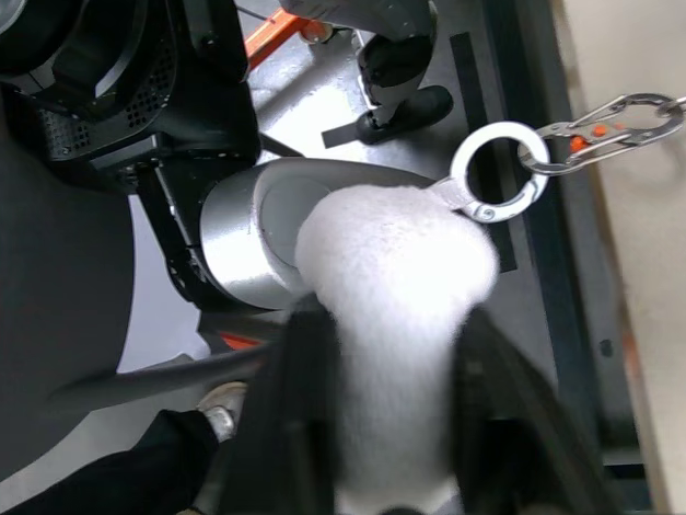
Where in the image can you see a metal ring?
(498, 172)

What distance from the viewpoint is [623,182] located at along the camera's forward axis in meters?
0.132

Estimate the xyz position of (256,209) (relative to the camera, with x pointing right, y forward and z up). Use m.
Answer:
(-0.046, 0.232, 0.025)

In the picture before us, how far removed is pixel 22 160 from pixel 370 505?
0.275m

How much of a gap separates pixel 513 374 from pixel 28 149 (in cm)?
28.7

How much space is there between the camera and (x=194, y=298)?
10.19 inches

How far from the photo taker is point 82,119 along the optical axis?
22.4 cm

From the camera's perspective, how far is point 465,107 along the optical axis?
2.776ft

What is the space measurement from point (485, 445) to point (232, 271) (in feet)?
0.628

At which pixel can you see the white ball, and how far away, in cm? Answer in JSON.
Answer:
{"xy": [397, 260], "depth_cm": 7.4}

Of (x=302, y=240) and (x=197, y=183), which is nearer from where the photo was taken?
(x=302, y=240)

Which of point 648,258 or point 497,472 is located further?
point 648,258

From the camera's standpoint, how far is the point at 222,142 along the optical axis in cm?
25.3

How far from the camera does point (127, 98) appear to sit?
21.2 cm

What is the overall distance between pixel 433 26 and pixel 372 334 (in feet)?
1.868

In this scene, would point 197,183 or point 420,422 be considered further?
point 197,183

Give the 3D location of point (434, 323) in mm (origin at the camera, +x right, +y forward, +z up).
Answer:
(15, 73, -11)

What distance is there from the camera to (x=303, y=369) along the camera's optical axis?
68mm

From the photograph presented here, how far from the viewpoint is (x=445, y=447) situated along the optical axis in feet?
0.237
